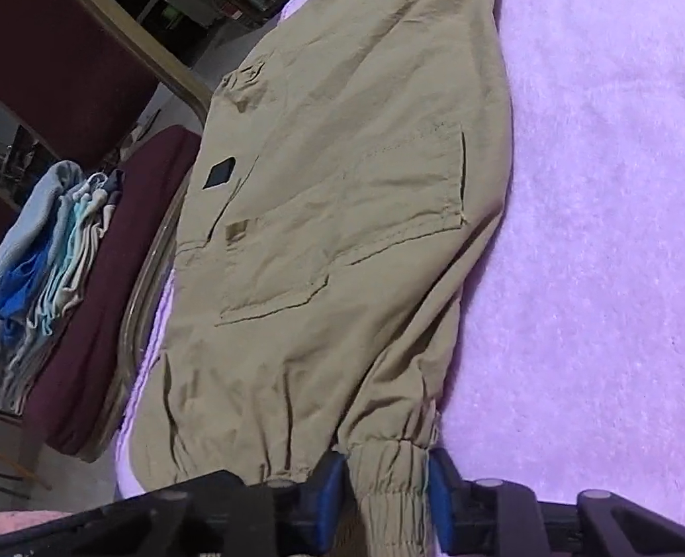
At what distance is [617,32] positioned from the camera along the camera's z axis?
0.193 metres

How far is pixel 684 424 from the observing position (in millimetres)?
115

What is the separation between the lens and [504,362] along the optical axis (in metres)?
0.170

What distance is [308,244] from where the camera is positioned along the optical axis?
21.4 centimetres

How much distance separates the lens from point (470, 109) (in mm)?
217

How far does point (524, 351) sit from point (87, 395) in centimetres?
38.1

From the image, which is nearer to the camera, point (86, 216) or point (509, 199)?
point (509, 199)

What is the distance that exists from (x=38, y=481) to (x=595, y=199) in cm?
280.7

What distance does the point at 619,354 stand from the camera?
0.140 meters

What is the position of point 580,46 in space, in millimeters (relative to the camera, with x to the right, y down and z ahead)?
(113, -120, 206)

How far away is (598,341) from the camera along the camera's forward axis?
14.8cm

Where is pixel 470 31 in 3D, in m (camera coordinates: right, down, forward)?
(0.067, -0.140, 0.243)

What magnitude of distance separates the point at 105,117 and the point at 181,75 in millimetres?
167

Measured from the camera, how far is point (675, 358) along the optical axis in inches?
4.94

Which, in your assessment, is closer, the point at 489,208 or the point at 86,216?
the point at 489,208

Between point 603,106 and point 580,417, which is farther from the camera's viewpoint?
point 603,106

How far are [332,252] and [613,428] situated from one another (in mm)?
127
